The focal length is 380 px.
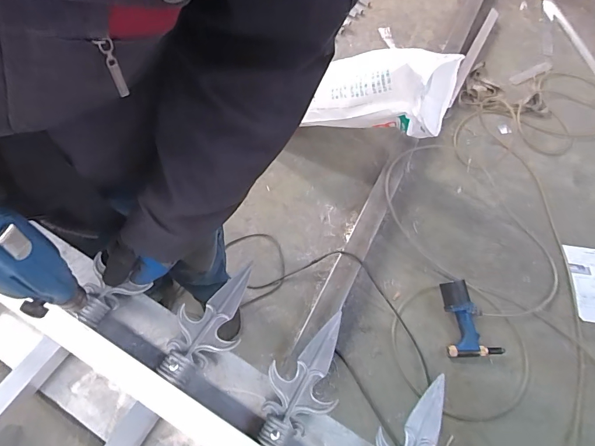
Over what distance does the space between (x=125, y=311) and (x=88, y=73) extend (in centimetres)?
36.7

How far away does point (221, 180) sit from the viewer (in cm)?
40.8

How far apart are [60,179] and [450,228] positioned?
4.036 ft

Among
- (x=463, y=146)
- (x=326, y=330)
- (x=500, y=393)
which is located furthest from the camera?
(x=463, y=146)

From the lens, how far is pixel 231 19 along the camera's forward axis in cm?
28.2

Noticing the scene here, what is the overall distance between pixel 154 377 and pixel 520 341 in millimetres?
1096

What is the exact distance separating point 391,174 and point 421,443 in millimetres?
1016

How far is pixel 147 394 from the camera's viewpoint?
40.8cm

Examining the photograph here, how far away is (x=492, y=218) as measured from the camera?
52.70 inches

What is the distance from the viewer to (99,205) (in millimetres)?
401

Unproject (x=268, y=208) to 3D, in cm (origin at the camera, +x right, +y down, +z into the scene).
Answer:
(-10.4, -5.3, 135.4)

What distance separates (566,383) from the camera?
1072 millimetres

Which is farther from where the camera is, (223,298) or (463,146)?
(463,146)

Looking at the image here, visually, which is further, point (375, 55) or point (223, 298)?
point (375, 55)

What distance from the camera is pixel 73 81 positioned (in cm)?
19.9

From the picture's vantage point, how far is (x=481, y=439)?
1.065 m

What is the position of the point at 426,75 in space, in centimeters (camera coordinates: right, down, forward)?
(37.3, -42.6, 109.1)

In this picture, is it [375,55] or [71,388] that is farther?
[375,55]

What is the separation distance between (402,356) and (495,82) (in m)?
1.250

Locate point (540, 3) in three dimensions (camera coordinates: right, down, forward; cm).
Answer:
(126.8, -114.4, 196.3)

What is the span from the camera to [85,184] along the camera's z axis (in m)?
0.370

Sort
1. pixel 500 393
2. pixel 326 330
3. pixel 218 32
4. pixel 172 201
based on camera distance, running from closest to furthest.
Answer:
pixel 218 32
pixel 172 201
pixel 326 330
pixel 500 393

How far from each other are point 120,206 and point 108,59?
0.302m
